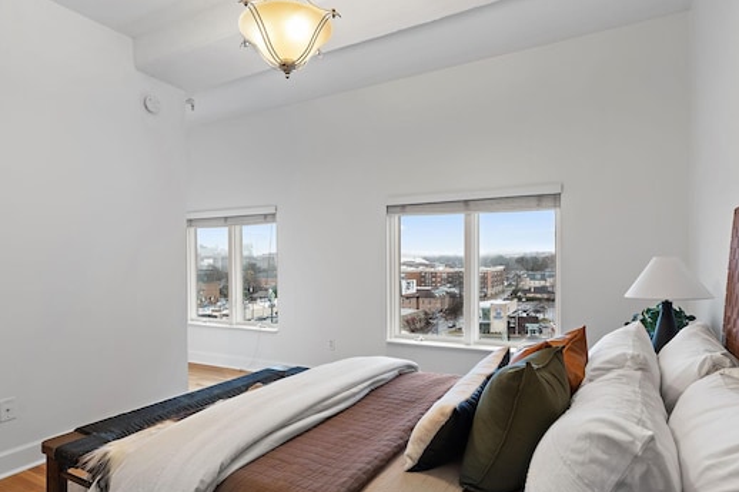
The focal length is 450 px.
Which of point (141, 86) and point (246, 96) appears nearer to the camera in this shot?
point (141, 86)

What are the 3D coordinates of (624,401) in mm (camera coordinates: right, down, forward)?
(623, 382, 1124)

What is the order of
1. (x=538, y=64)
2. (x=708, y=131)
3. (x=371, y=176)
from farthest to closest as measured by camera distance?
(x=371, y=176) > (x=538, y=64) > (x=708, y=131)

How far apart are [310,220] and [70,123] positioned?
91.0 inches

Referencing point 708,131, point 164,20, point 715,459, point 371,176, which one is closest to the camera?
point 715,459

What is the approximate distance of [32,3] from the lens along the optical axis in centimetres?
284

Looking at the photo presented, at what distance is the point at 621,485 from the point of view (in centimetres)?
86

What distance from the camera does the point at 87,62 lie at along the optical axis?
124 inches

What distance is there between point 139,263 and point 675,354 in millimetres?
3421

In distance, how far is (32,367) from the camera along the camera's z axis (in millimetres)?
2768

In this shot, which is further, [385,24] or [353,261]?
[353,261]

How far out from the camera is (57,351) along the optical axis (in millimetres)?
2907

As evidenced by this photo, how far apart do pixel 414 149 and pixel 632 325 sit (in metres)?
2.74

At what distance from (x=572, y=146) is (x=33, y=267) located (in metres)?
3.96

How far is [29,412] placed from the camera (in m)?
2.74

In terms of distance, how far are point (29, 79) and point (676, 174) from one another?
4.45 metres

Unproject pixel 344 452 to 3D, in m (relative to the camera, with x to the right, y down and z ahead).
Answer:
(-0.08, 0.68, 1.47)

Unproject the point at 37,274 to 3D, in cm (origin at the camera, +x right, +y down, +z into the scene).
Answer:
(-212, 18, 282)

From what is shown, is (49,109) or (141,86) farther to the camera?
(141,86)

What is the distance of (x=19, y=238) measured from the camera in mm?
2729

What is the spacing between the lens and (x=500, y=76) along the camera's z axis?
391cm

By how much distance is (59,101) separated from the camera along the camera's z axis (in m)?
2.97

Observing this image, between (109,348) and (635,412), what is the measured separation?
11.0ft
